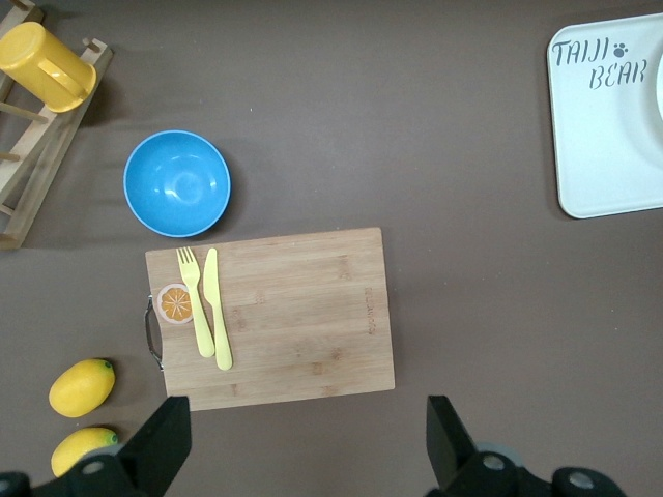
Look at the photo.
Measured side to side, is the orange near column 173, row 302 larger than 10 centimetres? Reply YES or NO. NO.
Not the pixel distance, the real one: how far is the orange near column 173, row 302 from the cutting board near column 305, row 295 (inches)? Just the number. 7.2
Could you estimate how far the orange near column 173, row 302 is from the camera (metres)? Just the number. 0.555
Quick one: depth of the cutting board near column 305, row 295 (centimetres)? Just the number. 56.2
